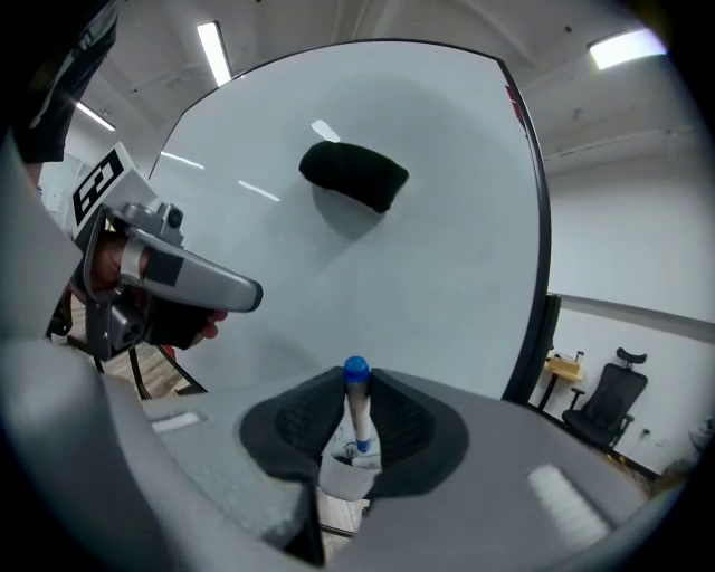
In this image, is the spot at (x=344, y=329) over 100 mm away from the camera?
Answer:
Yes.
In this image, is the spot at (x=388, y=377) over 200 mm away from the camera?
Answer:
No.
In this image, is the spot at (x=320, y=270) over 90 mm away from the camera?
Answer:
Yes.
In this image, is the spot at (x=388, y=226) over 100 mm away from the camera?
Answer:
Yes.
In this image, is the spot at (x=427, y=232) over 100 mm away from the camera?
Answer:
Yes.
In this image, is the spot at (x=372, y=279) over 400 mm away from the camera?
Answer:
No.
